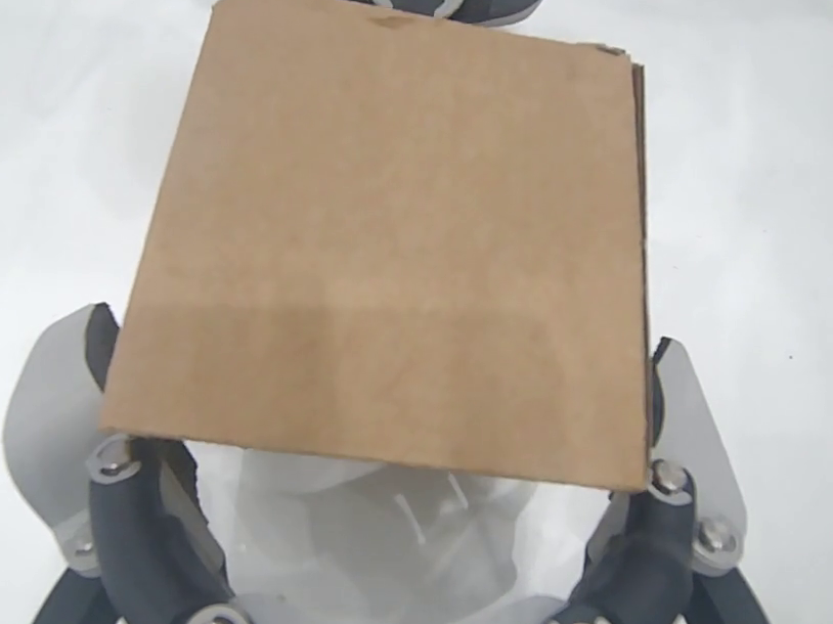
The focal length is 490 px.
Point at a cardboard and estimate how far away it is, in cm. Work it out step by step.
Pixel: (395, 248)
Opposite edges: (156, 202), (643, 262)
Span in the image = sqrt((643 - 156)**2 + (262 - 202)**2) = 491 px
Physical span ~ 8.0 cm
Depth = focal length * physical span / span in the image = 490 * 8.0 / 491 = 8.0 cm
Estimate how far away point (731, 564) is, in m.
0.076
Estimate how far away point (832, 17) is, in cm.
21.1
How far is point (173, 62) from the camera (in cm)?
18.0
